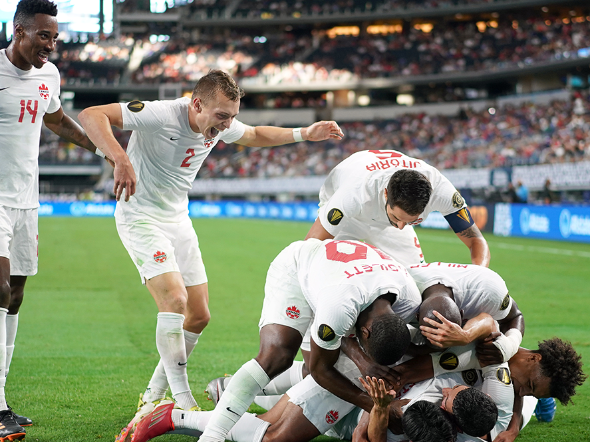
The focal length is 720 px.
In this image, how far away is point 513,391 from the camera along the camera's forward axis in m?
4.31

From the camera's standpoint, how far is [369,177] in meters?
5.23

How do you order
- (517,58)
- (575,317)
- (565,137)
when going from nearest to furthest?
(575,317) < (565,137) < (517,58)

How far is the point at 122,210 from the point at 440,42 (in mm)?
53713

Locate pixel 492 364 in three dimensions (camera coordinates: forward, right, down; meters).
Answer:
(4.19, 1.14, 0.83)

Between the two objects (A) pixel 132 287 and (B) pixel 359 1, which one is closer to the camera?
(A) pixel 132 287

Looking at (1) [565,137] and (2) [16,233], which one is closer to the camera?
(2) [16,233]

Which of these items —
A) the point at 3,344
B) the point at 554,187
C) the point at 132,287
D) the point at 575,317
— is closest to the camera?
the point at 3,344

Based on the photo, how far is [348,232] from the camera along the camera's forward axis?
17.7 ft

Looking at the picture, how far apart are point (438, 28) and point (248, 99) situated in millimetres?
16514

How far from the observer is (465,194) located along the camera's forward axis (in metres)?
30.5

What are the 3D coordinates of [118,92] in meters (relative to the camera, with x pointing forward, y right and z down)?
(45.07, -11.16, -8.12)

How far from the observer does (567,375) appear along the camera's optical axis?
429 centimetres

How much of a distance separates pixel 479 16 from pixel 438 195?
53.4 m

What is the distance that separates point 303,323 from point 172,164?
1728 millimetres

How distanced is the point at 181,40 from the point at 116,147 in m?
54.9

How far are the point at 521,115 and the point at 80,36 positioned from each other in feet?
100

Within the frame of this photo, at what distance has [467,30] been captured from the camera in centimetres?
5516

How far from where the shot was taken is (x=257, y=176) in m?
46.5

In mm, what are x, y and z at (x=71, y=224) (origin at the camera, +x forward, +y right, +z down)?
(30317, -9544, 170)

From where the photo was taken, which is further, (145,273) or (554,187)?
(554,187)

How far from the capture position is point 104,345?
24.9 feet

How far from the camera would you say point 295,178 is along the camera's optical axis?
132ft
